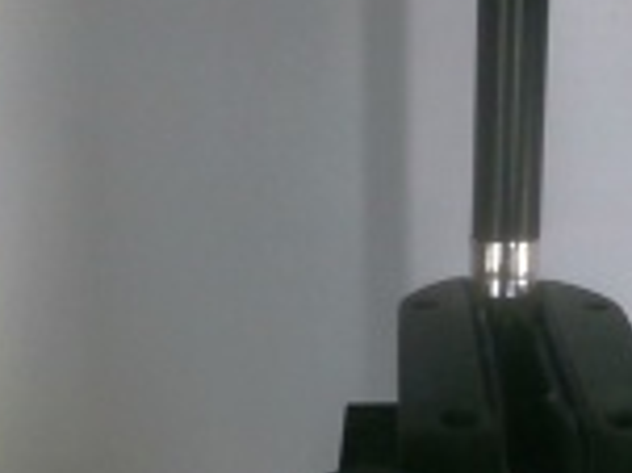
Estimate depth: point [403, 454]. Roughly 73 mm from the viewpoint.
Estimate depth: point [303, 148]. Roughly 167 mm from the viewpoint.
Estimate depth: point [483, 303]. Roughly 89 mm from the viewpoint.
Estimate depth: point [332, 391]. Roughly 169 mm from the viewpoint.
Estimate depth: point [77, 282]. Roughly 176 mm from the viewpoint.
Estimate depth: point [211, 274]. Roughly 171 mm from the viewpoint.
